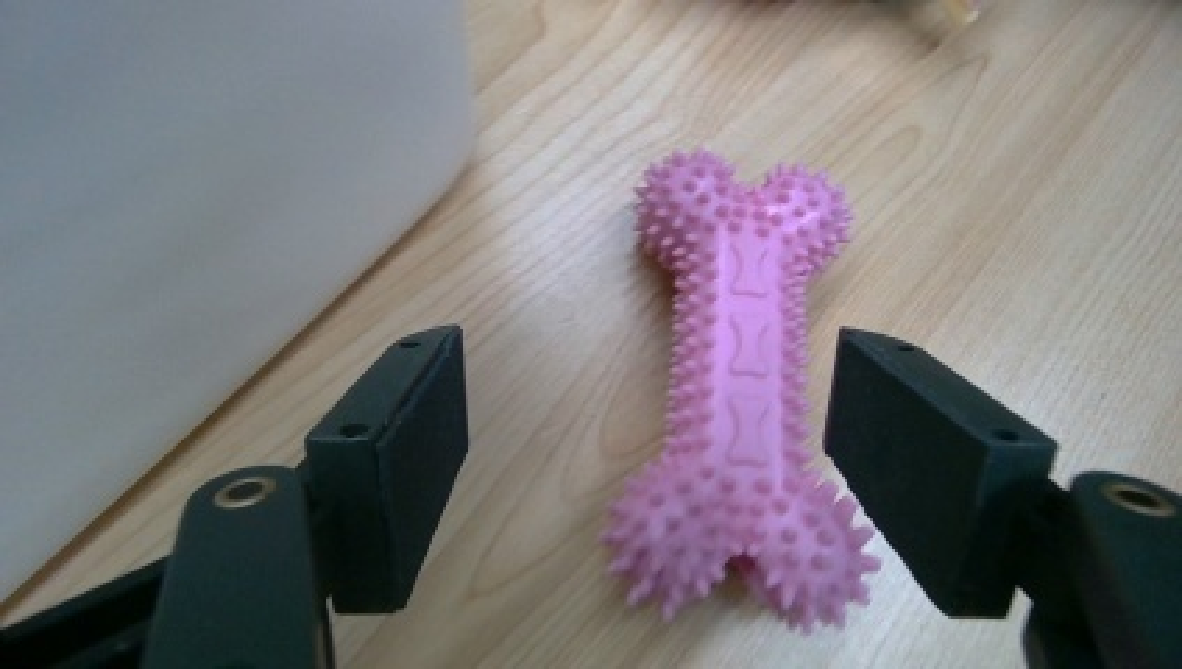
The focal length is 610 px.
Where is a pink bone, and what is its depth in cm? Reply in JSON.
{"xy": [742, 405], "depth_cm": 13.4}
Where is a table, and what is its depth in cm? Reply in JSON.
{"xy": [1030, 210], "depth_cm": 19.3}
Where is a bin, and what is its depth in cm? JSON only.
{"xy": [210, 210], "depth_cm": 10.6}
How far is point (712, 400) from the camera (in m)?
0.135
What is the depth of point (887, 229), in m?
0.186
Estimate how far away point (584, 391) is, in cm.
16.1
